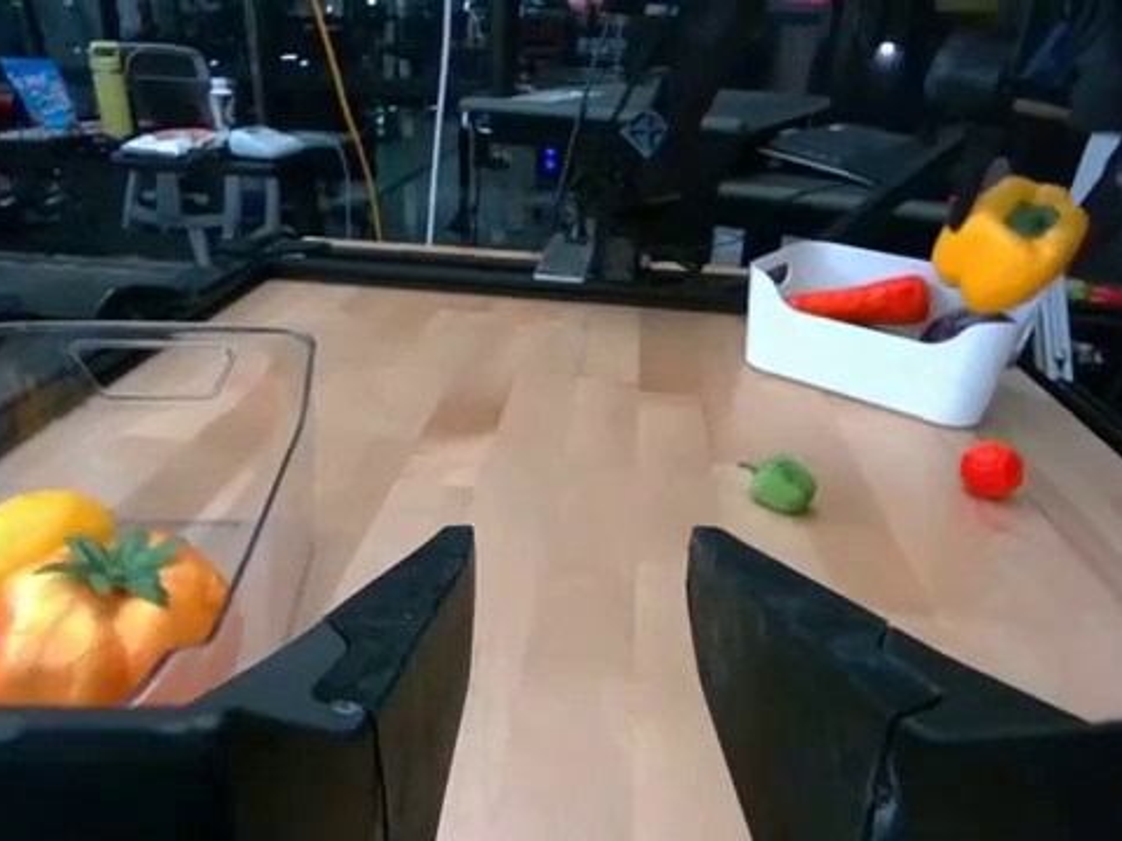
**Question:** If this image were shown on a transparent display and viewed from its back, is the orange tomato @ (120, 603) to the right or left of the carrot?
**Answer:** right

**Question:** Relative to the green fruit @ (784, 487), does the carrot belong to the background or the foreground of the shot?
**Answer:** the background

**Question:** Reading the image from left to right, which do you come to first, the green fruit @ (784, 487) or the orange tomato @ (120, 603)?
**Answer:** the orange tomato

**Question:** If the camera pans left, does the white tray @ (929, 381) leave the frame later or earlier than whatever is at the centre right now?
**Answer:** earlier

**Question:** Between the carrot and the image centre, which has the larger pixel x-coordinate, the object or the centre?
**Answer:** the object

